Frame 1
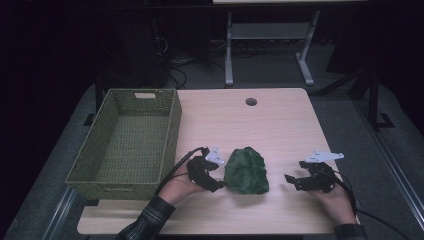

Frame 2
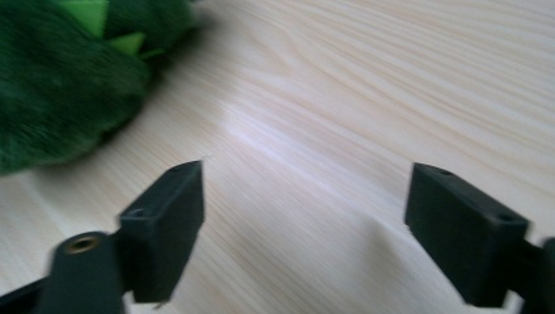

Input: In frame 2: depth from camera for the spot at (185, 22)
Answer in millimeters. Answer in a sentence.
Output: The spot at (185, 22) appears at a camera distance of 161 millimetres.
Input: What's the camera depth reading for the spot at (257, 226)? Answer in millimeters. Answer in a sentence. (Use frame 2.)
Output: The z-distance from the camera to the spot at (257, 226) is 120 millimetres.
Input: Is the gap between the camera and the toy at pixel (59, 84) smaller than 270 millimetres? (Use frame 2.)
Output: yes
